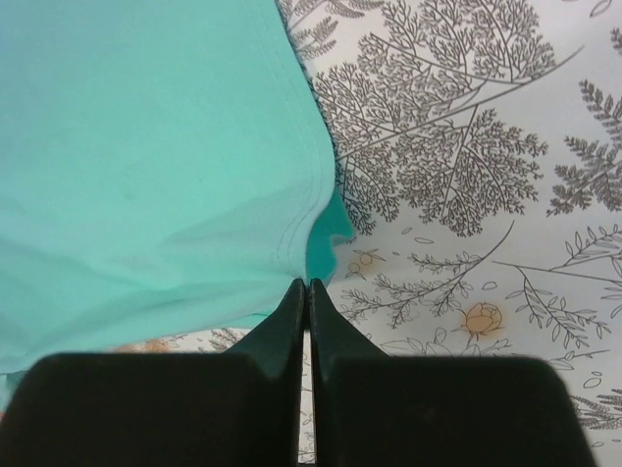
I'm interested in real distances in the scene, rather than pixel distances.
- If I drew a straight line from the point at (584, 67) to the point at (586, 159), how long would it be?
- 3.5cm
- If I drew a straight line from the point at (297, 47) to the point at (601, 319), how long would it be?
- 18.9cm
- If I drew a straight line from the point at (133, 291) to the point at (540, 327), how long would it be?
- 25.2cm
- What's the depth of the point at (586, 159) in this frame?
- 15.4cm
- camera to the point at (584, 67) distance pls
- 14.4cm
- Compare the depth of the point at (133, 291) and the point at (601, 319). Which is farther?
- the point at (133, 291)
